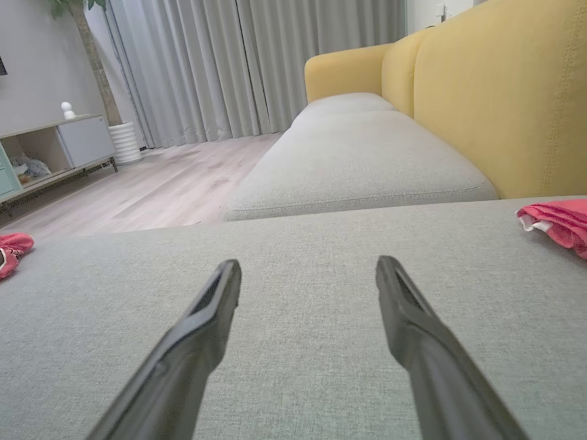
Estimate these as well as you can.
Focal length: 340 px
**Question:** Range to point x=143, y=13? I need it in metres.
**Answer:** about 3.55 meters

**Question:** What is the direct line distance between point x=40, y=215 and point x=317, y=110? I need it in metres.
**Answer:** about 1.87 meters

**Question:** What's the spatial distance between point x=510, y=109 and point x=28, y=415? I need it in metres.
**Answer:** about 0.78 meters

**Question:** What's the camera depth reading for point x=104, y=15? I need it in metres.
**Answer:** about 3.56 meters

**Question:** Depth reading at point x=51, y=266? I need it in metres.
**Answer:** about 0.45 meters

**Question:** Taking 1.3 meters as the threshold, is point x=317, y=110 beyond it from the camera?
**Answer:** yes

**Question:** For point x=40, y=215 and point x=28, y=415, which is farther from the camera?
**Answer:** point x=40, y=215

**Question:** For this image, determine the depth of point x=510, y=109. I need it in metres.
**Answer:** about 0.61 meters

